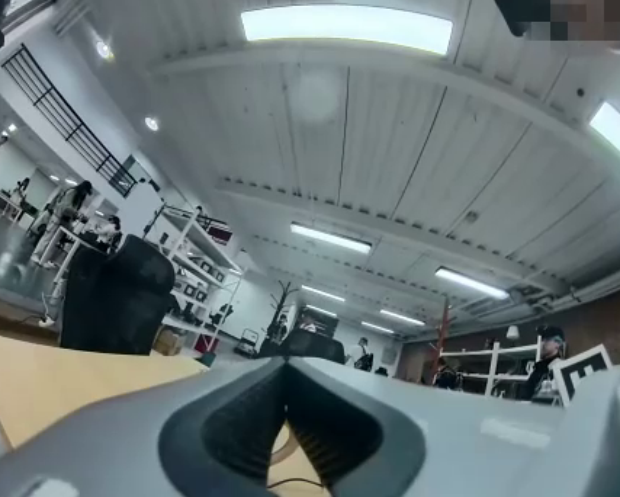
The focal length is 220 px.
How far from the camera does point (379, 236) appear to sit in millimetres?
2238

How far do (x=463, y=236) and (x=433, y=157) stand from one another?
2.930 ft

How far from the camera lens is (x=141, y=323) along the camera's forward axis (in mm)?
495

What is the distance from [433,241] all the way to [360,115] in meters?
1.250

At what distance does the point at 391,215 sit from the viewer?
1.899 metres

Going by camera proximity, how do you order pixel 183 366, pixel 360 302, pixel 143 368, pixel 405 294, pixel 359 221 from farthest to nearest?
pixel 360 302 → pixel 405 294 → pixel 359 221 → pixel 183 366 → pixel 143 368

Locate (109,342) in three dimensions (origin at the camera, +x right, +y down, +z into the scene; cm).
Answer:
(-50.3, 23.8, 39.7)

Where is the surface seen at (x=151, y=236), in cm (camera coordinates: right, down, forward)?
(-133.7, -11.6, 158.7)

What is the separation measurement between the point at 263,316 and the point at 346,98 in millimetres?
3160

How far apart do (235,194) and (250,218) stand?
692mm

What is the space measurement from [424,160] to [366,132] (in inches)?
16.39

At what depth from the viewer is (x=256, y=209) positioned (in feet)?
8.418

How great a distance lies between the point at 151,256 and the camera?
506 millimetres

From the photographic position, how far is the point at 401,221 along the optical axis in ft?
6.314

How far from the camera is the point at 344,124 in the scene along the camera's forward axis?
127.7cm

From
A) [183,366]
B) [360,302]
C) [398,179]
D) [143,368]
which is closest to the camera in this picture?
[143,368]

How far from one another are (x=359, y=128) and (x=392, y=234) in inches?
38.11

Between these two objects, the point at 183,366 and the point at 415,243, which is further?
the point at 415,243

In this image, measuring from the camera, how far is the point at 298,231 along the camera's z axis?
2.187 metres

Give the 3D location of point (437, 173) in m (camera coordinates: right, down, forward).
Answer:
(0.868, -0.506, 1.361)

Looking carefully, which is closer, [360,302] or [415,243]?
[415,243]

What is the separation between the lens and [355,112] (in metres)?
1.187

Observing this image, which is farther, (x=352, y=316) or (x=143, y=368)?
(x=352, y=316)
